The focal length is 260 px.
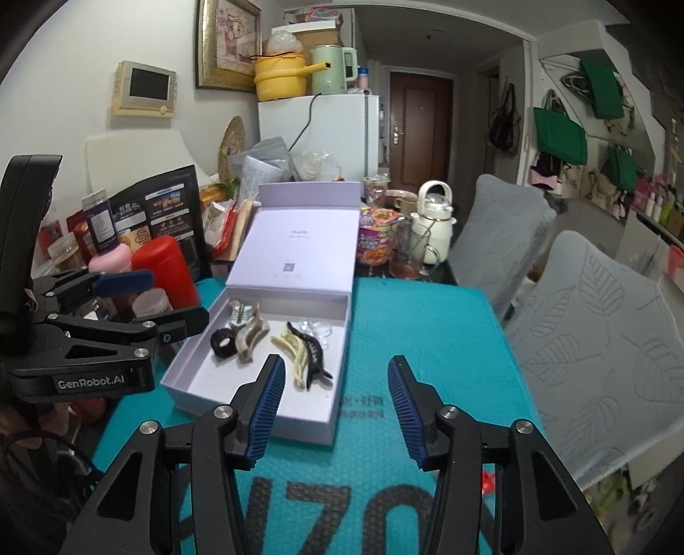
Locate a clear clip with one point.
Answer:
[317, 328]

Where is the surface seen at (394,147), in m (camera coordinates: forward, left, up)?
(3.368, -0.846, 2.095)

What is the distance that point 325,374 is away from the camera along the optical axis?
33.3cm

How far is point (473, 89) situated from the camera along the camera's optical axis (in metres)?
2.185

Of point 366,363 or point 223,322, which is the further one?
point 223,322

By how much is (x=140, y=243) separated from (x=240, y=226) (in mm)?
226

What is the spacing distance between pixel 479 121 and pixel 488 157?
0.531m

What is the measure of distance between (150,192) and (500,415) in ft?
2.323

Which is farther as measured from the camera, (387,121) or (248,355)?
(387,121)

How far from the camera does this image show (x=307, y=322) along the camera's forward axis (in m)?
0.421

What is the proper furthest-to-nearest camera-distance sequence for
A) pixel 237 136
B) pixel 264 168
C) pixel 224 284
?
pixel 237 136 → pixel 264 168 → pixel 224 284

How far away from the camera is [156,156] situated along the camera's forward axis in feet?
1.663

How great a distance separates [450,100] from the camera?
275.1 cm

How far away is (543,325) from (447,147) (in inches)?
147.32

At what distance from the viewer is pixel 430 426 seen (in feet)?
0.227

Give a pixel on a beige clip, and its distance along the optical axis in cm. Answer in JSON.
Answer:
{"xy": [250, 332], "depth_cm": 38.6}

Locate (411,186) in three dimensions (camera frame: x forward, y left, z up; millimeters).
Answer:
(3653, -1138, 1594)

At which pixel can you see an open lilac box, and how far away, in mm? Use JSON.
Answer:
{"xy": [193, 386], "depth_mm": 329}

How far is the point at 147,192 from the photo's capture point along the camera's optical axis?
399mm

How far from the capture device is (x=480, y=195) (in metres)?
0.823
